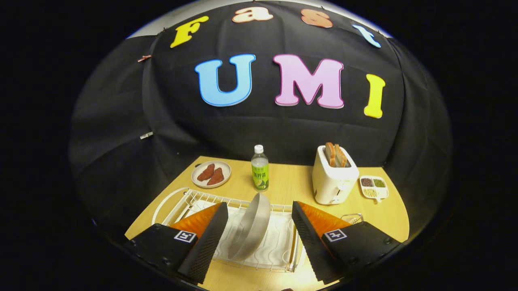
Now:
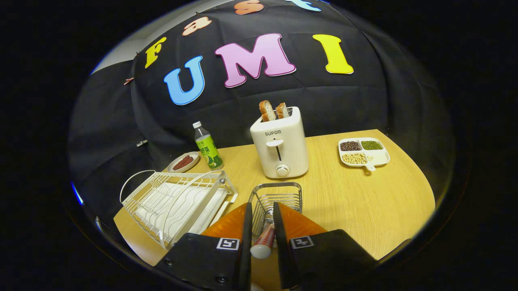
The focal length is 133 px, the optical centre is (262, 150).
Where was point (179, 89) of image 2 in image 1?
[216, 86]
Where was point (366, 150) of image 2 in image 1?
[376, 187]
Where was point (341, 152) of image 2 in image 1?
[362, 187]
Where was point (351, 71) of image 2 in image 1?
[380, 115]
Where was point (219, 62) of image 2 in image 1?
[275, 72]
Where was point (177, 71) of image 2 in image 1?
[218, 64]
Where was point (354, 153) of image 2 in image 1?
[369, 189]
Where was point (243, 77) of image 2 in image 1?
[296, 99]
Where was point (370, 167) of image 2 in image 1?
[378, 199]
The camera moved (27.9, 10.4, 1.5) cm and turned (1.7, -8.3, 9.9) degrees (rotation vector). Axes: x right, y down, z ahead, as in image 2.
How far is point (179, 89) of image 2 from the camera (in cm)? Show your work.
Same point in image 1: (216, 86)
Lens distortion: too large to triangulate
Depth: about 59.4 cm
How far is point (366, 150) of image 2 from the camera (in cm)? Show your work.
Same point in image 1: (376, 187)
Lens distortion: too large to triangulate
Depth: about 30.3 cm
